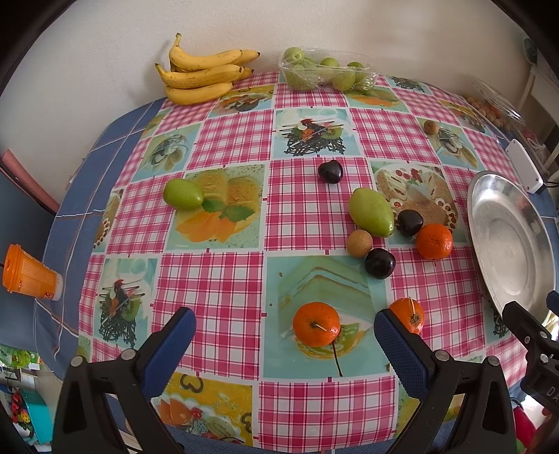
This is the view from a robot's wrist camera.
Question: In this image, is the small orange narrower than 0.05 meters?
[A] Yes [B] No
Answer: [A] Yes

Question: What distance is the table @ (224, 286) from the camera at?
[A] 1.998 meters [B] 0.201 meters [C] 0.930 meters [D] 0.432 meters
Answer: [B] 0.201 meters

